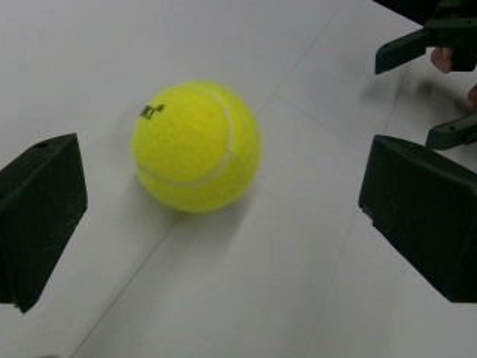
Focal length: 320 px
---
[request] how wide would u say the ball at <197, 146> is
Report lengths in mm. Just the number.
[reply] 62
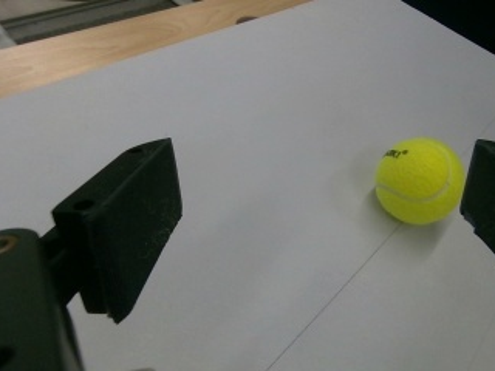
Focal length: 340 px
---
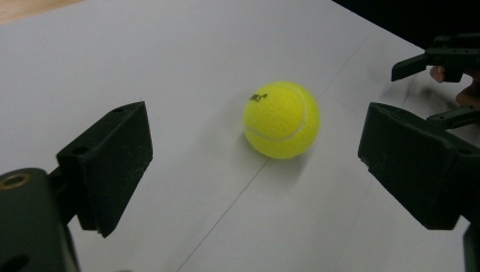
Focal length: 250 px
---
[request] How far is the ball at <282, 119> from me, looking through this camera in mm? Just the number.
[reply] 186
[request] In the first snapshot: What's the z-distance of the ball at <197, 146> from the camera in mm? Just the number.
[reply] 139
